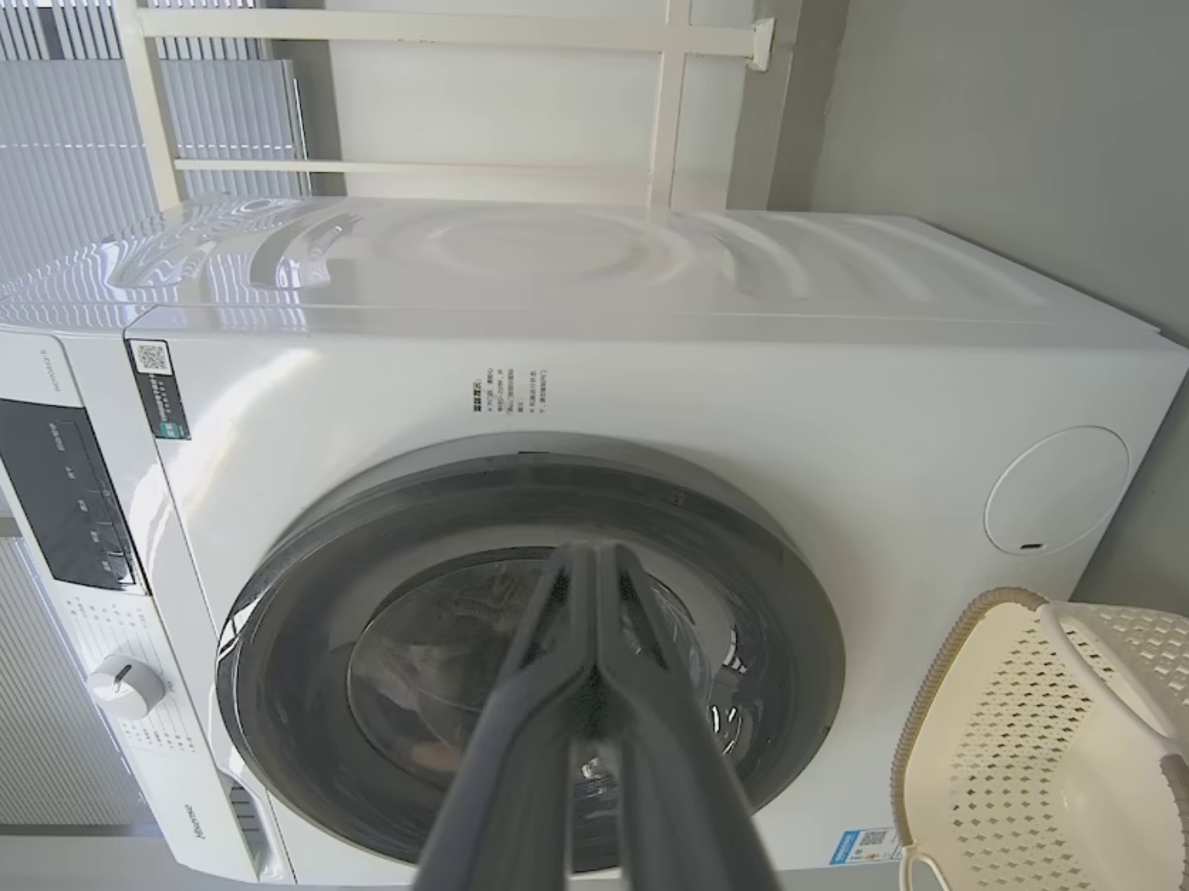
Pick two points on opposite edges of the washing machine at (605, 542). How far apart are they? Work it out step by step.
Physical size ≈ 75.0 cm
Endpoints: (27, 542), (1097, 542)
Size in pixels = 1097 − 27 = 1070 px
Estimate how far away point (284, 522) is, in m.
0.454
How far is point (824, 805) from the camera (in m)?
0.645
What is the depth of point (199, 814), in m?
0.616
